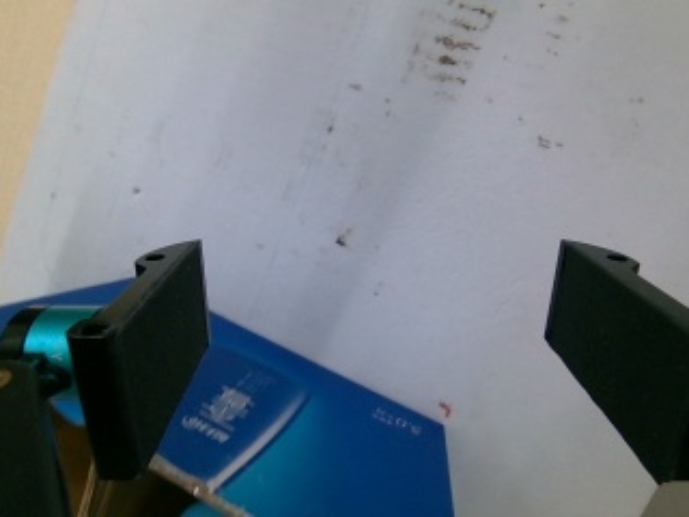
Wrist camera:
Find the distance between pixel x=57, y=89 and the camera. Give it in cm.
Around 34.1 cm.
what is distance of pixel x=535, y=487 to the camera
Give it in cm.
The depth is 32.2 cm.
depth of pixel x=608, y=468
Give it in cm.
Its depth is about 31.4 cm.
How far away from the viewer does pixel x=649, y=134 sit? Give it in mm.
I'd estimate 289 mm.
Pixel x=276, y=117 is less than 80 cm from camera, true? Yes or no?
Yes
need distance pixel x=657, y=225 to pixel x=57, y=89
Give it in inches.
~16.7 in
